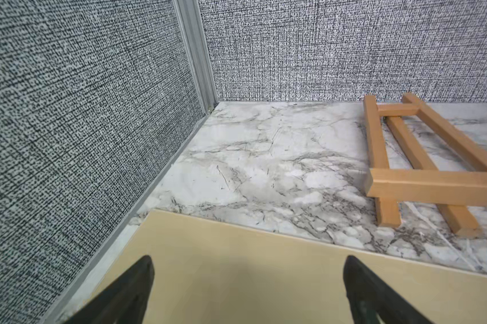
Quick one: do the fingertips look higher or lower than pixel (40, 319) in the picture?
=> higher
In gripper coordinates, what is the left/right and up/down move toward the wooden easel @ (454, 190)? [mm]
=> right: 222 mm / down: 33 mm
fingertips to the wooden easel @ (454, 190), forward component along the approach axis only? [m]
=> 0.103 m
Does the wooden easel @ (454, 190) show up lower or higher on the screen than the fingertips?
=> higher
